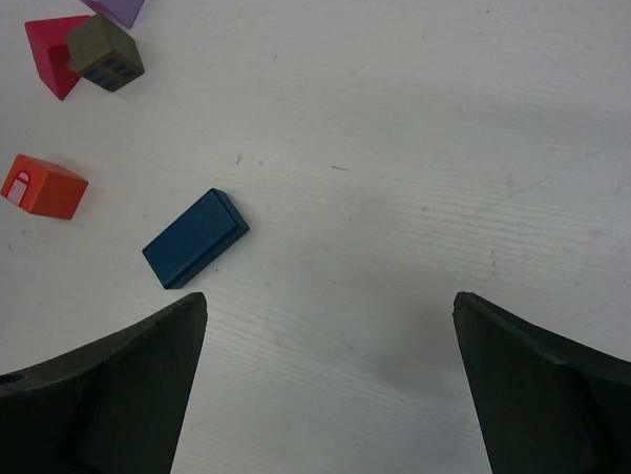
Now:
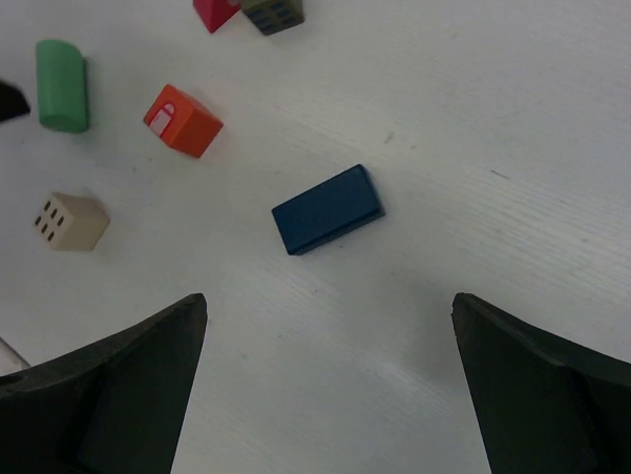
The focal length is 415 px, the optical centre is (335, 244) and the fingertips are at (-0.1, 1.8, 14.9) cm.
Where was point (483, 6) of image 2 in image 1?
[295, 27]
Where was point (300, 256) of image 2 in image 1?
[181, 289]
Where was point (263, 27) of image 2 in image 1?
[105, 85]
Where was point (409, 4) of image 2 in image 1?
[233, 38]
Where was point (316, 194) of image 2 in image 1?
[179, 226]
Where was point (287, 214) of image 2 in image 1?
[156, 251]
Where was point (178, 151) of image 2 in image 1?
[43, 216]
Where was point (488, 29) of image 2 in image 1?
[303, 45]
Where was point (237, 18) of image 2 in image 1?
[83, 81]
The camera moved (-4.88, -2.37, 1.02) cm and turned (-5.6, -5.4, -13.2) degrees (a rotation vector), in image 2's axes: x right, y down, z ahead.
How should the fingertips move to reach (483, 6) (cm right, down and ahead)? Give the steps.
Same point in image 1: (295, 27)
Lens distortion: small
With the camera's turn undone = (295, 27) rotated by (5.6, 5.4, 13.2) degrees = (391, -27)
Disparity in x = 391 - 483 = -92 px
Pixels from centre = 391 - 335 = 56 px
Depth = (focal length × move right - pixels from centre × move ahead) / disparity = (415 × (-4.88) - 56 × 1.02) / (-92) = (-2025.2 - 57.12) / (-92) = -2082.32 / (-92) = 22.6 cm
Right of the camera ≈ 8.2 cm
Down from the camera ≈ -13.1 cm
Offset = (right, down, depth) - fingertips = (8.2, -13.1, 22.6) - (-0.1, 1.8, 14.9) = (8.3, -14.9, 7.7) cm
Would closing now pinch that exact spot? no
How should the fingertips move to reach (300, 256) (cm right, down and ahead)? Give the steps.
Same point in image 1: (181, 289)
Lens distortion: small
With the camera's turn undone = (181, 289) rotated by (5.6, 5.4, 13.2) degrees = (223, 217)
Disparity in x = 223 - 300 = -77 px
Pixels from centre = 223 - 335 = -112 px
Depth = (focal length × move right - pixels from centre × move ahead) / disparity = (415 × (-4.88) - (-112) × 1.02) / (-77) = (-2025.2 - (-114.24)) / (-77) = -1910.96 / (-77) = 24.8 cm
Right of the camera = (x - centre x) × depth / focal length = (300 - 335) × 24.8 / 415 = -2.1 cm
Down from the camera = (y - centre y) × depth / focal length = (256 - 244) × 24.8 / 415 = 0.7 cm
Offset = (right, down, depth) - fingertips = (-2.1, 0.7, 24.8) - (-0.1, 1.8, 14.9) = (-2.0, -1.1, 9.9) cm
Would closing now pinch that exact spot? no
